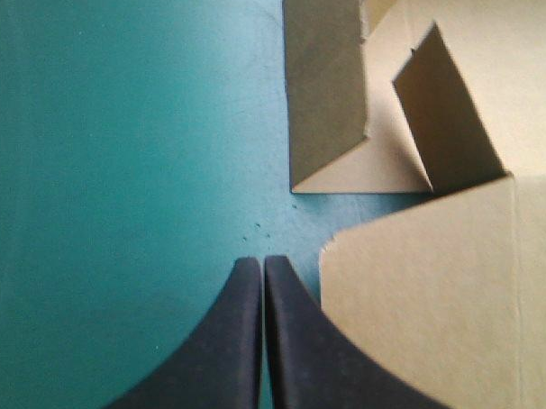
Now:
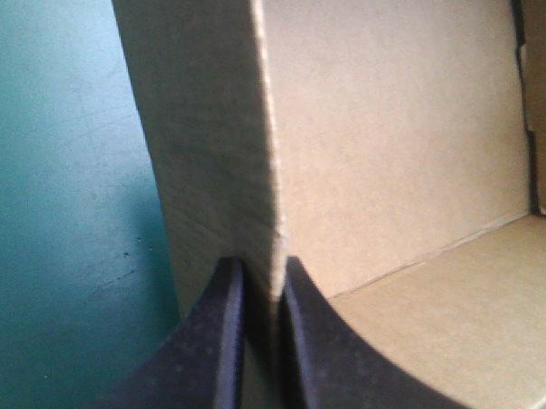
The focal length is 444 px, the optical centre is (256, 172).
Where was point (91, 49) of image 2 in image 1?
[232, 44]
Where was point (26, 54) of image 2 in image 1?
[176, 51]
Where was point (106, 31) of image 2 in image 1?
[247, 28]
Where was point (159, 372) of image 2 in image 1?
on the gripper
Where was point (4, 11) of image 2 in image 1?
[162, 15]
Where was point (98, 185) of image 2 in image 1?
[226, 169]
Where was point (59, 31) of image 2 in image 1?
[206, 29]
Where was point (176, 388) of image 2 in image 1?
on the gripper
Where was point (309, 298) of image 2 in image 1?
on the gripper
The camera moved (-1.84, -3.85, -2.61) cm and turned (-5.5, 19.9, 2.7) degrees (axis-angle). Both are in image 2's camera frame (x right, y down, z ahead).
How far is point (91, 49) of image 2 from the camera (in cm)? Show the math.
In image 1: (232, 44)
Lens distortion: small
Corrected for the turn = (232, 44) rotated by (5.5, -19.9, -2.7) degrees = (55, -13)
Parallax in y = -13 - 49 = -62 px
Pixels from centre = -13 - 172 = -185 px
Depth = (focal length * move down - pixels from centre * move ahead) / parallax = (444 * (-3.85) - (-185) * (-2.61)) / (-62) = (-1709.4 - 482.85) / (-62) = -2192.25 / (-62) = 35.4 cm
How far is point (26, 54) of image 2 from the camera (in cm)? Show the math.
In image 1: (176, 51)
Lens distortion: small
Corrected for the turn = (176, 51) rotated by (5.5, -19.9, -2.7) degrees = (-16, -9)
Parallax in y = -9 - 54 = -63 px
Pixels from centre = -9 - 172 = -181 px
Depth = (focal length * move down - pixels from centre * move ahead) / parallax = (444 * (-3.85) - (-181) * (-2.61)) / (-63) = (-1709.4 - 472.41) / (-63) = -2181.81 / (-63) = 34.6 cm
